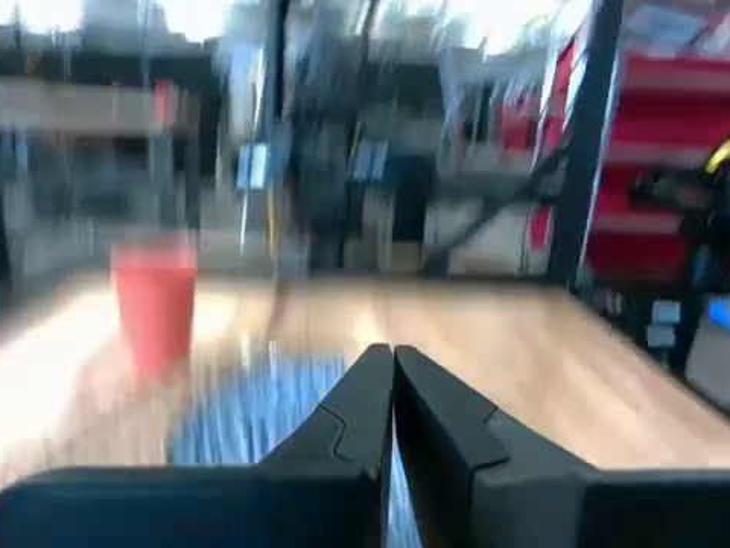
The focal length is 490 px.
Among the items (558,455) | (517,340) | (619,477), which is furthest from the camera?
(517,340)

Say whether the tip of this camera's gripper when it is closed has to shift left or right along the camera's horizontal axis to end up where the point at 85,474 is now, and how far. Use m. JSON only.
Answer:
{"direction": "left", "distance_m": 0.026}

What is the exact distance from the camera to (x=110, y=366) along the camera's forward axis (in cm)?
40.1

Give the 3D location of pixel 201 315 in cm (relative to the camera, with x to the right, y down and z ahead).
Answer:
(-17.2, 4.4, 51.1)

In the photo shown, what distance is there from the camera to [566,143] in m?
0.705

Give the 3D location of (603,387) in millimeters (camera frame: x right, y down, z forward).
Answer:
(214, 102, 449)

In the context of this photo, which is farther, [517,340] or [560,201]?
[560,201]

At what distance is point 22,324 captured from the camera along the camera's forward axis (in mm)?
446

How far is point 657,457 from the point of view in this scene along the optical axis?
0.363 metres

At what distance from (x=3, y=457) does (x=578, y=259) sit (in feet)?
2.340

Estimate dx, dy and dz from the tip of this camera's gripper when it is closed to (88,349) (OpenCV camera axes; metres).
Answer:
(-0.248, 0.046, 0.310)

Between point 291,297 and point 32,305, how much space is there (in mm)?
269

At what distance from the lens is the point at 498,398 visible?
1.370 ft

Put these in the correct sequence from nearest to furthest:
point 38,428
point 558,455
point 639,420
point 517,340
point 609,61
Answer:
1. point 558,455
2. point 38,428
3. point 639,420
4. point 517,340
5. point 609,61

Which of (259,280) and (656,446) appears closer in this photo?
(656,446)

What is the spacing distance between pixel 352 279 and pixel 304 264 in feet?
0.272

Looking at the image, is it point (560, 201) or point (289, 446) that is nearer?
point (289, 446)

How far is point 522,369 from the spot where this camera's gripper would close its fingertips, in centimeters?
38.9

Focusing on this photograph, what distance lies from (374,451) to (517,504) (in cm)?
1.9

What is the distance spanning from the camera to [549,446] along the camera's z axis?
64mm

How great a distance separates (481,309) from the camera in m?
0.595

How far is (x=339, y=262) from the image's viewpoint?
2.358 ft

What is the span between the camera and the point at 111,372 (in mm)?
392

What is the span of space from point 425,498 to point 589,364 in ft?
1.516

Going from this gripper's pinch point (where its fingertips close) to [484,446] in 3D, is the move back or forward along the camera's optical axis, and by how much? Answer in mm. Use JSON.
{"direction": "back", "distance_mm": 47}

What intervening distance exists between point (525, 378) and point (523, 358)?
0.038 metres

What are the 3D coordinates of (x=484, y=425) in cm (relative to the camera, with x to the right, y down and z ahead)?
(1.7, 2.1, 6.9)
